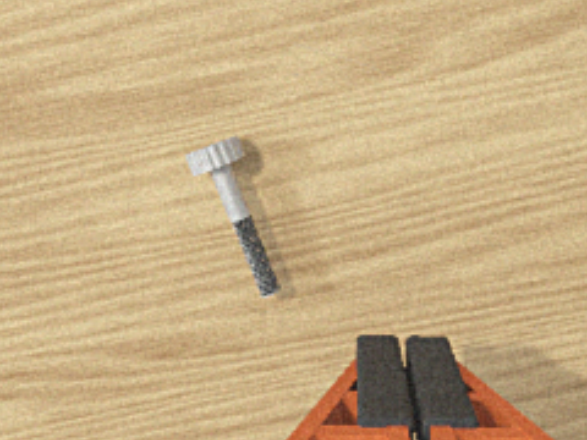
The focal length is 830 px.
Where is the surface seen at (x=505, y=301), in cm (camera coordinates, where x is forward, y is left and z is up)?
(18.6, -4.8, -1.8)

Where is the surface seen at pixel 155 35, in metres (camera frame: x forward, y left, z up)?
(0.180, 0.030, 0.040)

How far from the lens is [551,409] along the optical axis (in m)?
0.190

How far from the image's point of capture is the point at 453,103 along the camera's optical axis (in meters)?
0.179

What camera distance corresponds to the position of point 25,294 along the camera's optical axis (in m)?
0.192

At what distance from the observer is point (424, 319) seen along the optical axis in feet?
0.616

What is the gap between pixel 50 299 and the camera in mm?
192

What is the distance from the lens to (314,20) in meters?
0.178

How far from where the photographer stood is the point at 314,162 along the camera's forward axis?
0.183 m

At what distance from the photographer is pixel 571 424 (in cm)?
19.0
